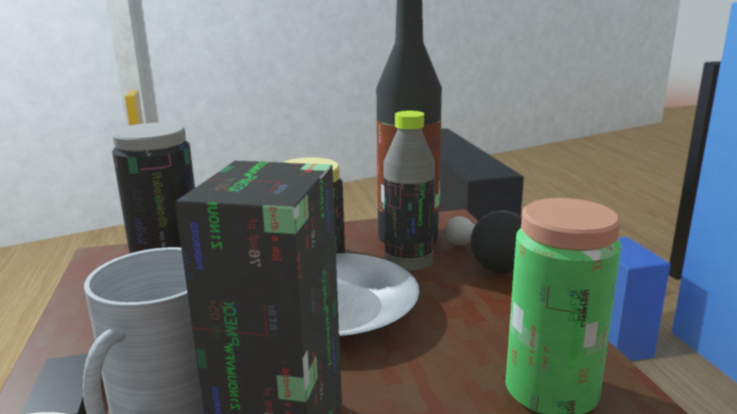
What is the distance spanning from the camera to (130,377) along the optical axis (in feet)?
1.311

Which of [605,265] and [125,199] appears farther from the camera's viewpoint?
[125,199]

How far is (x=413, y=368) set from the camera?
1.650 ft

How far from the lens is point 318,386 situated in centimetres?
38.8

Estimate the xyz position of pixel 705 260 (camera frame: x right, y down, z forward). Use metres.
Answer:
(1.051, 0.167, 1.889)

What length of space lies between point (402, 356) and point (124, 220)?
0.361m

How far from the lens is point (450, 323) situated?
56.7 cm

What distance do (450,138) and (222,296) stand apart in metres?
2.085

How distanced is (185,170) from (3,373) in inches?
65.92

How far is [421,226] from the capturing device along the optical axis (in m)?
0.656

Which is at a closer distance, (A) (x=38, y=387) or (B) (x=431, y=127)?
(A) (x=38, y=387)

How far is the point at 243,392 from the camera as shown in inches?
14.55

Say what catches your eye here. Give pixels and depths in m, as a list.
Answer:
- box (263, 289): 0.341 m
- jar (151, 182): 0.648 m
- bottle (409, 195): 0.641 m
- bulb (459, 231): 0.712 m

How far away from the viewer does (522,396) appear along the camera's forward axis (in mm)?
447

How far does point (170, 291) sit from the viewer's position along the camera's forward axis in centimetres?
47.0

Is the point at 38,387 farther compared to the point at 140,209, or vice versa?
the point at 140,209

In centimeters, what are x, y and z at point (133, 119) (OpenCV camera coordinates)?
(-84.5, -31.4, 217.8)

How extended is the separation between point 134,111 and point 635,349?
6.158 ft
